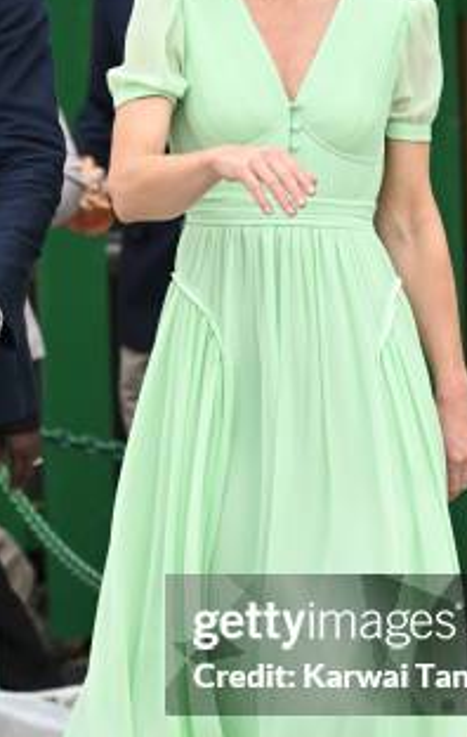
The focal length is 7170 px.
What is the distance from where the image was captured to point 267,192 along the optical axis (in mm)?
11143

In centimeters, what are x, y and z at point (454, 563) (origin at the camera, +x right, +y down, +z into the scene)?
(37, 33, 1217)

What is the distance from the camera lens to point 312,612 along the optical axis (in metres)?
12.0

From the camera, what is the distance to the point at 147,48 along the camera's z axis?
479 inches

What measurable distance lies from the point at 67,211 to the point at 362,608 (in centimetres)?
469

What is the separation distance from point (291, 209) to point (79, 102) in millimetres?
8421

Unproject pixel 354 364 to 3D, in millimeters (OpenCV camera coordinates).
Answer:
(205, -6, 12065)

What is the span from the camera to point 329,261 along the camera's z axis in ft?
39.7

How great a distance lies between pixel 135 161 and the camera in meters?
12.0

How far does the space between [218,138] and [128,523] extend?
0.68 m

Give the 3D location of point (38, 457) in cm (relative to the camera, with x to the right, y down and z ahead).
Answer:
(-46, 21, 1682)

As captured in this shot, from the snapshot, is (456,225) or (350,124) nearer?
(350,124)

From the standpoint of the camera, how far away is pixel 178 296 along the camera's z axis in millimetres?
12301

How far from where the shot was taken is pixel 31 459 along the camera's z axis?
16.7 m

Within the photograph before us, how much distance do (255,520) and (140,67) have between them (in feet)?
2.61

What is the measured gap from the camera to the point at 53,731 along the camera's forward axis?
16.6 metres

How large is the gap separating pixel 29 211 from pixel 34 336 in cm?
490

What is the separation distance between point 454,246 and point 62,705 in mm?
2832

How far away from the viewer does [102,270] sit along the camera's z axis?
19.6 m

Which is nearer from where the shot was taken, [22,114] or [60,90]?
[22,114]

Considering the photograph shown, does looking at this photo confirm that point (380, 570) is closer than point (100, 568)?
Yes
